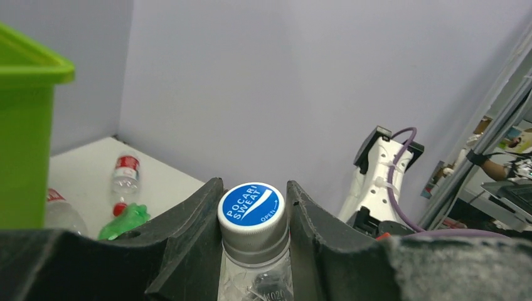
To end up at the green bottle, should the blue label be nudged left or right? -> left
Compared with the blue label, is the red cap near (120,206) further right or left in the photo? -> left
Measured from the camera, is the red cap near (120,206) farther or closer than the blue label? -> farther
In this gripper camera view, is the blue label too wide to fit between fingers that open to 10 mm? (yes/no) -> Yes
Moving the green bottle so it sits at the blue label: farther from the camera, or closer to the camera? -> closer
